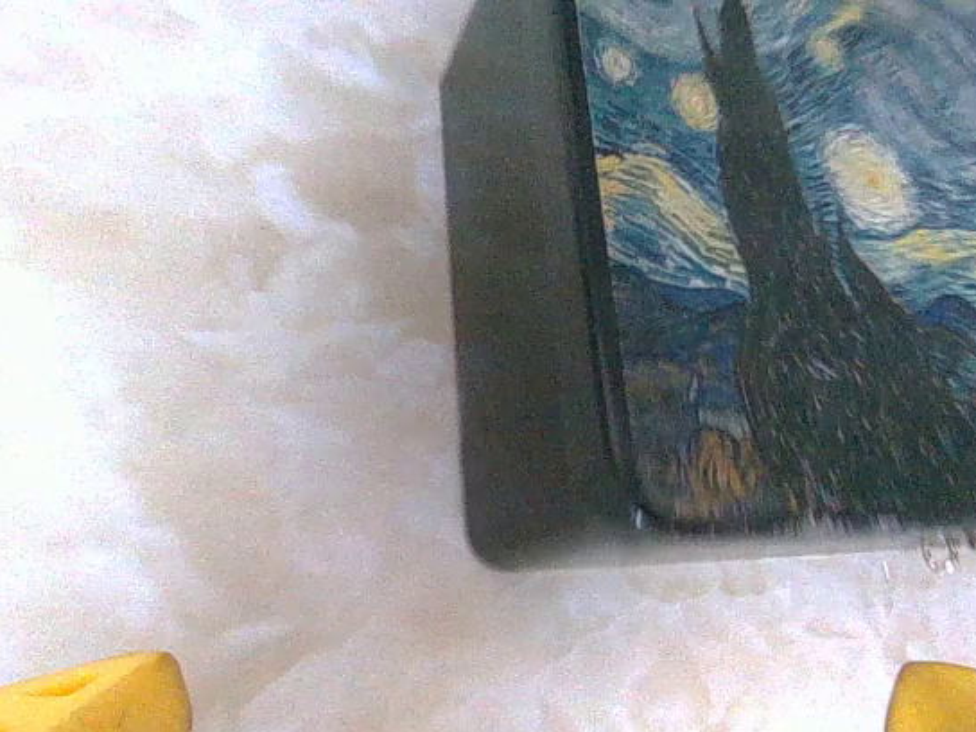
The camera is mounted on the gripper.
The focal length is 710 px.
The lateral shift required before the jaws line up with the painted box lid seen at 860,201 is 79 millimetres to the right.
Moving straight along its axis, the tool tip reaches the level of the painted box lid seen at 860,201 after 118 millimetres.
